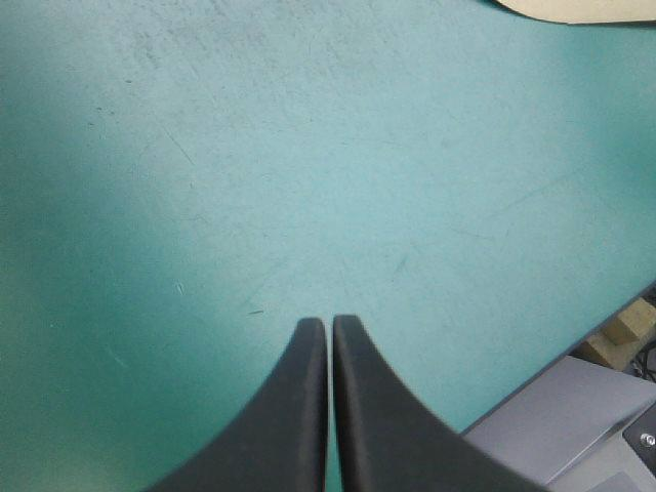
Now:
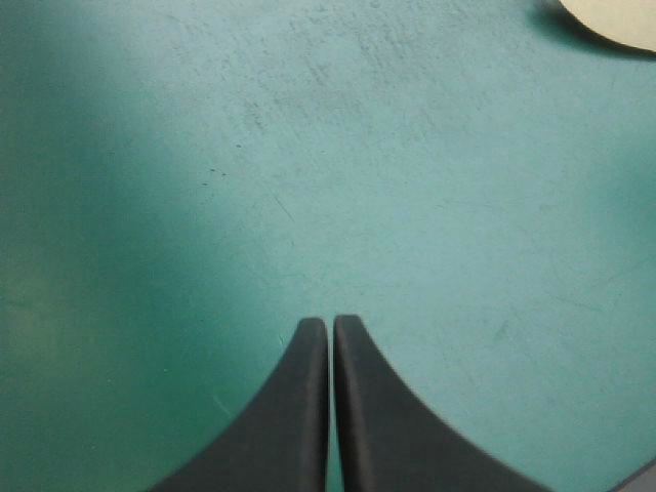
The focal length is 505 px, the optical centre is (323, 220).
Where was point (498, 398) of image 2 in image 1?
[397, 328]
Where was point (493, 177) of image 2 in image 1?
[397, 113]
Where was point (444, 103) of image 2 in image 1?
[349, 36]
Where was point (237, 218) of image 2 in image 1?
[129, 161]
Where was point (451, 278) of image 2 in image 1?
[354, 215]
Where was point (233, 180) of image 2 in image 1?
[123, 119]
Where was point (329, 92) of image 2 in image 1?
[228, 23]
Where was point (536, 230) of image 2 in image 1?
[437, 165]
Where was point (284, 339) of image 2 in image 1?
[183, 285]
